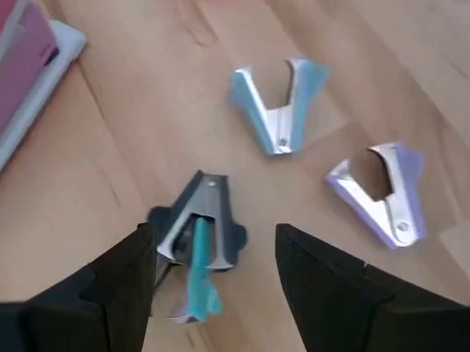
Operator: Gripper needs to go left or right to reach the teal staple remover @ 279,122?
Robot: right
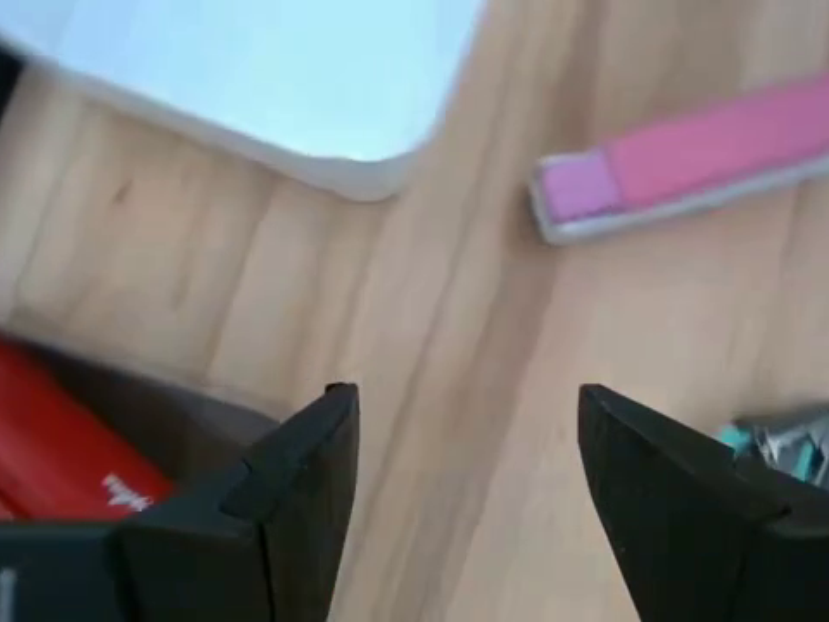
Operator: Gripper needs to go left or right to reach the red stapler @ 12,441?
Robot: left
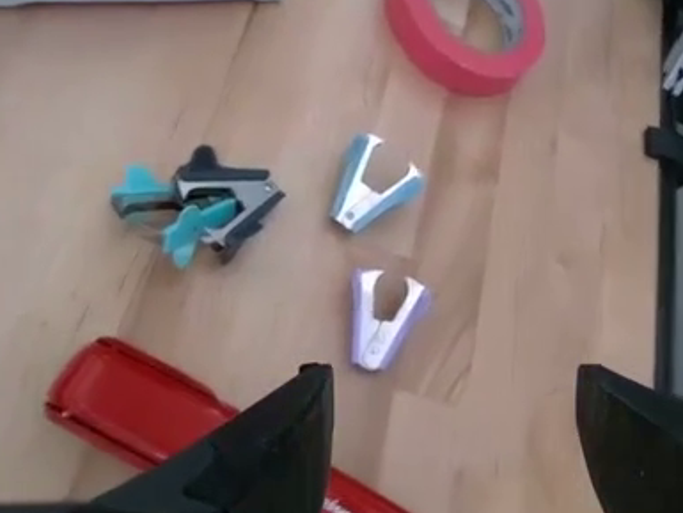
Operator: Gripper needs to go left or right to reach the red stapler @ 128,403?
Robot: left
